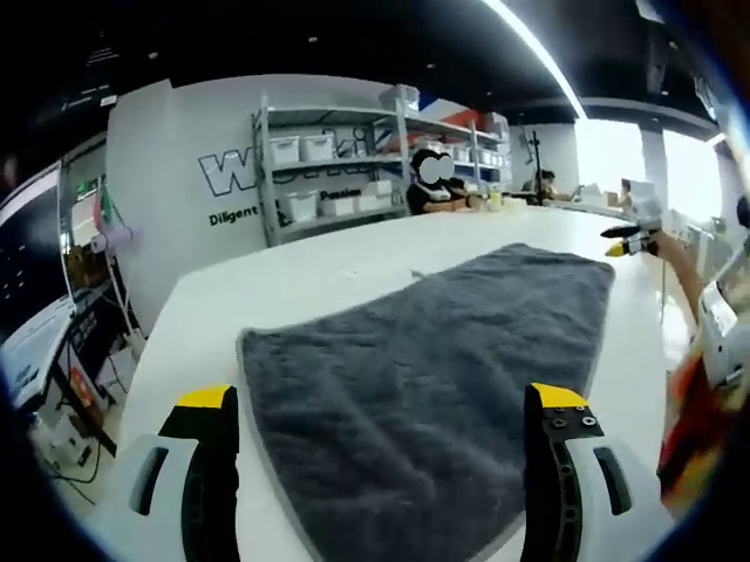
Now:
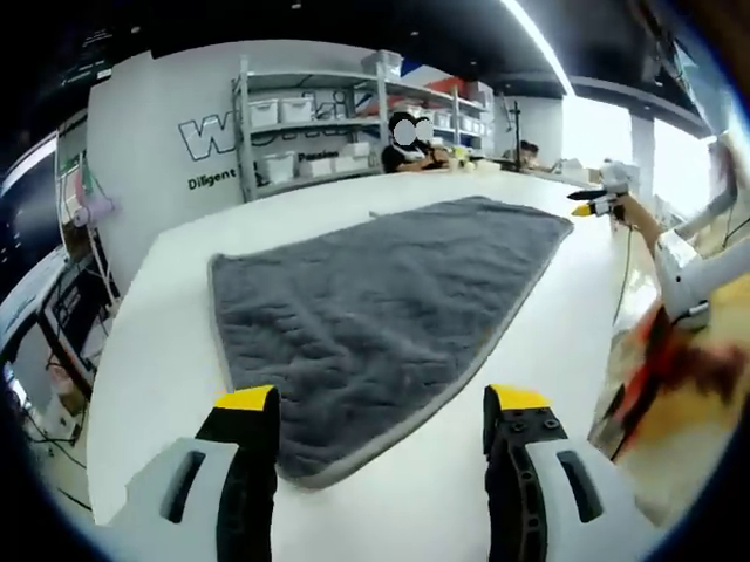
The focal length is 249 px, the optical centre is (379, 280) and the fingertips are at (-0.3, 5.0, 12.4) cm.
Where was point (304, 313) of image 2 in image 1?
[367, 425]
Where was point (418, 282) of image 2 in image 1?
[489, 376]
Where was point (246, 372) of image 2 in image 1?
[311, 502]
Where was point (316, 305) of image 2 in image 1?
[380, 411]
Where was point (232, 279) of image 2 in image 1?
[269, 363]
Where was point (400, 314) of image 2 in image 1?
[476, 423]
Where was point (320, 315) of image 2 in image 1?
[387, 428]
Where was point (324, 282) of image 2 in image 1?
[382, 377]
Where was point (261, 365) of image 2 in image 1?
[328, 496]
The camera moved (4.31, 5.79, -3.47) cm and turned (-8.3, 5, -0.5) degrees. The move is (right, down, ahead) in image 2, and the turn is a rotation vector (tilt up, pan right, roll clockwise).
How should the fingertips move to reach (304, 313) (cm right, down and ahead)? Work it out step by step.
Match in image 1: (367, 425)
Lens distortion: too large to triangulate
Estimated depth ~ 22.0 cm
Right of the camera ~ -6.9 cm
Down from the camera ~ 3.0 cm
Offset = (right, down, depth) - fingertips = (-6.9, 3.0, 22.0) - (-0.3, 5.0, 12.4) = (-6.6, -2.0, 9.6) cm
Between the fingers? no
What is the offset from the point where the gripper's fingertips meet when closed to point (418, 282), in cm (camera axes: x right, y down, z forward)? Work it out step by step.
Match in image 1: (489, 376)
Lens distortion: too large to triangulate
Estimated depth ~ 25.9 cm
Right of the camera = (x - centre x) * depth / focal length = (418 - 379) * 25.9 / 249 = 4.1 cm
Down from the camera = (y - centre y) * depth / focal length = (282 - 280) * 25.9 / 249 = 0.2 cm
Offset = (right, down, depth) - fingertips = (4.1, 0.2, 25.9) - (-0.3, 5.0, 12.4) = (4.4, -4.8, 13.5) cm
Between the fingers? no
